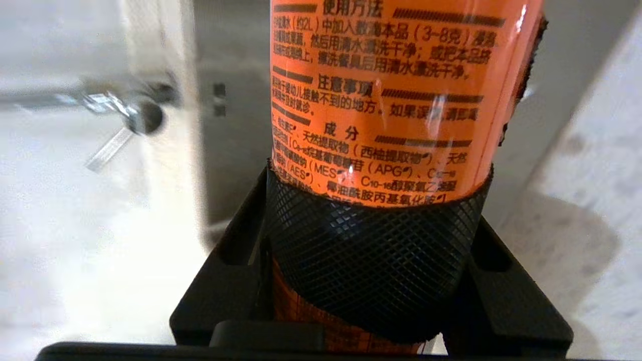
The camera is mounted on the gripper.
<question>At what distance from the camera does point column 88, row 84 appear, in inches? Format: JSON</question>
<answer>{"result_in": 15.1}</answer>
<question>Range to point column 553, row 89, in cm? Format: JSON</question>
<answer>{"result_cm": 27.9}</answer>
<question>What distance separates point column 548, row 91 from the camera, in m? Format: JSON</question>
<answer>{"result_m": 0.282}</answer>
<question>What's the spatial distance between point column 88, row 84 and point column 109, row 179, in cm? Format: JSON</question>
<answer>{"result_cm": 19.7}</answer>
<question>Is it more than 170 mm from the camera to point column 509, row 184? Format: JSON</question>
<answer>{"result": true}</answer>
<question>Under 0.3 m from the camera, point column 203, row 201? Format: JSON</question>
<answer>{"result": false}</answer>
